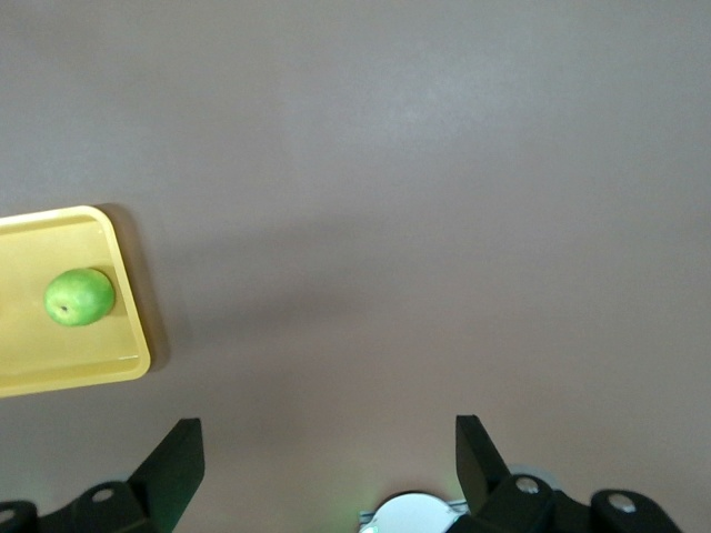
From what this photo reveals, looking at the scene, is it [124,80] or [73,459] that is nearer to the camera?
[124,80]

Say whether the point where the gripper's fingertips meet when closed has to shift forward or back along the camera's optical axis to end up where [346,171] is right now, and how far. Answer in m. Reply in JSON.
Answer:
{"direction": "forward", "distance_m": 0.429}

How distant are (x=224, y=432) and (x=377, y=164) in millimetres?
489

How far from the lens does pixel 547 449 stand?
70.0cm

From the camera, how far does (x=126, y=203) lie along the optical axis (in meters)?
0.606

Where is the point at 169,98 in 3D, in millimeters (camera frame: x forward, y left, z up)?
(571, 252, 227)

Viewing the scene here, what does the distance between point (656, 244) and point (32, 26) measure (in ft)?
2.933

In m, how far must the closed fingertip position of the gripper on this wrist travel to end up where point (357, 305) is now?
0.478

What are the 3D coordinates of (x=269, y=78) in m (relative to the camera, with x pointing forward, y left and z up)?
(0.563, 0.117, 0.250)

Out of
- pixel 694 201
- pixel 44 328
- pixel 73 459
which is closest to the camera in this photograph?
pixel 694 201

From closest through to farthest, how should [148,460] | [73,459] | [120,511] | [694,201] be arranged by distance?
[120,511] → [148,460] → [694,201] → [73,459]

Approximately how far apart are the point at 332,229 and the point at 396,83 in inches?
8.34

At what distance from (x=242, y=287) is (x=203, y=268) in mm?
62

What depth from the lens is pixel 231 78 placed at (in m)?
0.563

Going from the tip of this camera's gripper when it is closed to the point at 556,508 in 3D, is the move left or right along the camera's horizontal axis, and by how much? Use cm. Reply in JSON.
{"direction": "right", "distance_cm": 5.7}

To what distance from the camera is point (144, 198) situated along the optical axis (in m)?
0.604

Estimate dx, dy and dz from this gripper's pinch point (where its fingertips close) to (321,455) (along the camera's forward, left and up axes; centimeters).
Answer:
(54.4, 4.9, -25.0)

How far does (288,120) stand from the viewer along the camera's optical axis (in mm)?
576

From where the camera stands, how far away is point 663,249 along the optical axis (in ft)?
2.015

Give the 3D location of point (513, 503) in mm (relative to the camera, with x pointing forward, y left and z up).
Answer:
(97, -36, -54)

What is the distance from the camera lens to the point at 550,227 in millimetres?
608

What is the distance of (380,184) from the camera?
0.596 m

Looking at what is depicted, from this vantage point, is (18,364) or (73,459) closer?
(18,364)

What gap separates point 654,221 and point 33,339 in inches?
37.02

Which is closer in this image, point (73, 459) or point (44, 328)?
point (44, 328)

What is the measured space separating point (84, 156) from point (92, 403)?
39.1 cm

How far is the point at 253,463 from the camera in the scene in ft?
2.339
